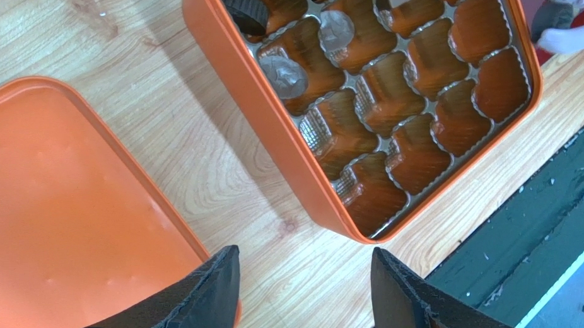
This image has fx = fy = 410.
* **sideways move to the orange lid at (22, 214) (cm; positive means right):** -15.1
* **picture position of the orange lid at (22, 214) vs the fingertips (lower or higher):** higher
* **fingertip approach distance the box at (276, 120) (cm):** 9.5
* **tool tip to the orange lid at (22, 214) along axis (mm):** 53
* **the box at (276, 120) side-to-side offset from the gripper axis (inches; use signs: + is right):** -0.6
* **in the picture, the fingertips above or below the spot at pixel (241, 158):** below
